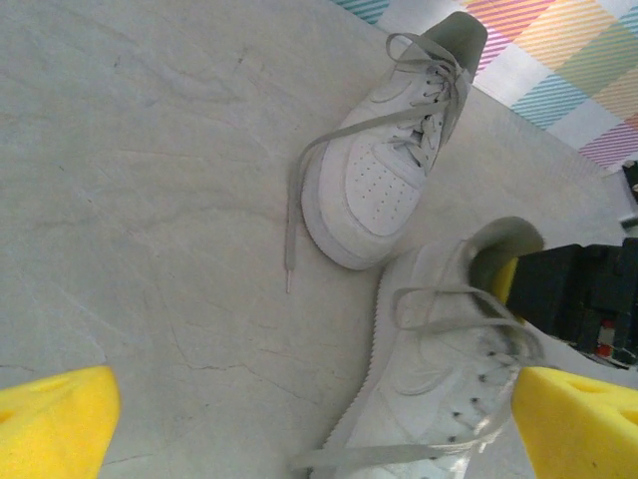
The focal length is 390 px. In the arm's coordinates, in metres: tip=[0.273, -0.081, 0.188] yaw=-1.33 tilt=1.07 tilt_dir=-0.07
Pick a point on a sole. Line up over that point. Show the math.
Sole: at (397, 274)
Where the gripper would land: (167, 437)
Offset right in the image: about 0.150 m
Offset up in the image: about 0.120 m
Image right, in the arm's axes = (cos(yaw), sin(yaw)) = (cos(-1.33), sin(-1.33)) = (0.238, -0.971)
Image up, in the arm's axes = (-sin(yaw), cos(yaw)) = (0.971, 0.238)
Move = offset right * image right + offset up * image up = 0.150 * (0.238, -0.971) + 0.120 * (0.971, 0.238) = (0.152, -0.117) m
New position = tip + move = (0.273, -0.081) + (0.152, -0.117) = (0.425, -0.198) m
Length of the move = sqrt(0.152^2 + (-0.117)^2) = 0.192 m
Lined up before the move (within 0.02 m)? 0.192 >= 0.02, so no
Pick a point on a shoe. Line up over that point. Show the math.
Shoe: at (364, 180)
Where the gripper would land: (167, 437)
Offset right in the image: about 0.105 m
Offset up in the image: about 0.180 m
Image right, in the arm's axes = (cos(yaw), sin(yaw)) = (cos(-1.33), sin(-1.33)) = (0.238, -0.971)
Image up, in the arm's axes = (-sin(yaw), cos(yaw)) = (0.971, 0.238)
Move = offset right * image right + offset up * image up = 0.105 * (0.238, -0.971) + 0.180 * (0.971, 0.238) = (0.200, -0.059) m
New position = tip + move = (0.273, -0.081) + (0.200, -0.059) = (0.473, -0.140) m
Length of the move = sqrt(0.200^2 + (-0.059)^2) = 0.209 m
Lined up before the move (within 0.02 m)? 0.209 >= 0.02, so no
